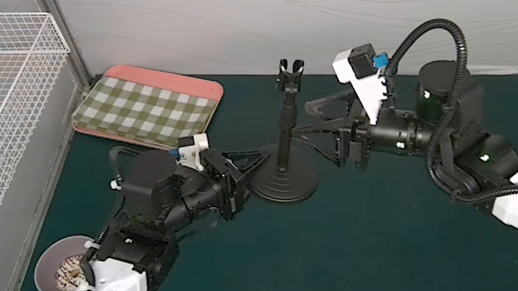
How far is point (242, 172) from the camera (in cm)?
70.4
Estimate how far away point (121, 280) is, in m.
0.56
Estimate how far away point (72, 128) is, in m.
1.12
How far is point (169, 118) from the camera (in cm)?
114.8
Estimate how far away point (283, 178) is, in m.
0.73
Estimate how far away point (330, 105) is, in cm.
67.8
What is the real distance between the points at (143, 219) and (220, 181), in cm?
11.7
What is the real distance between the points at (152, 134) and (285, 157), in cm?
50.2
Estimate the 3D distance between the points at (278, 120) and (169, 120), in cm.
54.8
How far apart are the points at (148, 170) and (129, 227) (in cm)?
8.7
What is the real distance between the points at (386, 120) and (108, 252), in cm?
38.3
